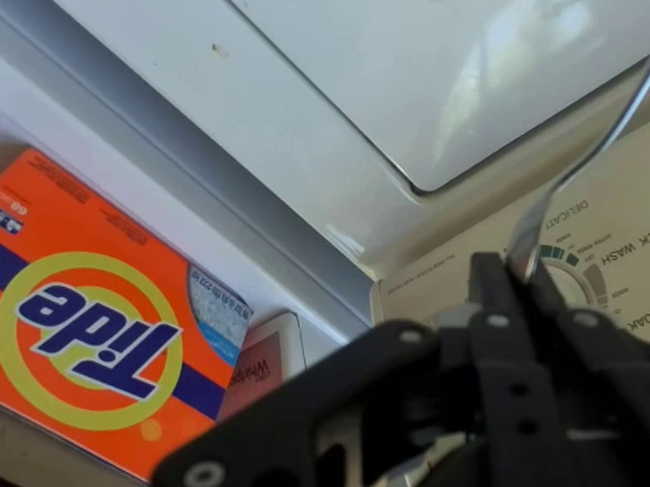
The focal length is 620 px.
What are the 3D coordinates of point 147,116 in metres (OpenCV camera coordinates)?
(-0.138, -0.100, 0.505)

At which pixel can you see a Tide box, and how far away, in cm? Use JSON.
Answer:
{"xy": [90, 328], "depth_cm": 45.1}

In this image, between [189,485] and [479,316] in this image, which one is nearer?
[189,485]

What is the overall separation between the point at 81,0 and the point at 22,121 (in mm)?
119

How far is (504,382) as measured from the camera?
0.097 meters

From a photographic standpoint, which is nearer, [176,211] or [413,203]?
[413,203]

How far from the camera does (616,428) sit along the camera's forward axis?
95 mm

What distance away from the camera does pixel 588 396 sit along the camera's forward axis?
106 mm

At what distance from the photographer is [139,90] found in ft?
1.615

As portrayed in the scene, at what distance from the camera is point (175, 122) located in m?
0.506

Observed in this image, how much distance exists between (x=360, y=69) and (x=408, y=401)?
31.7 centimetres

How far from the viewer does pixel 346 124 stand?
43.2 cm

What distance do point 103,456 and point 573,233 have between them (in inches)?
13.11

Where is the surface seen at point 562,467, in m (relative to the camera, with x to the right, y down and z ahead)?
(0.030, 0.028, 0.076)

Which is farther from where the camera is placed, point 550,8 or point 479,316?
point 550,8

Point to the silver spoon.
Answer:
(632, 104)

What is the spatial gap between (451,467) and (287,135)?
0.375 metres

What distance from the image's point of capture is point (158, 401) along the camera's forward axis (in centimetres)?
46.3

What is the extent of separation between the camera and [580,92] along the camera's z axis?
388mm
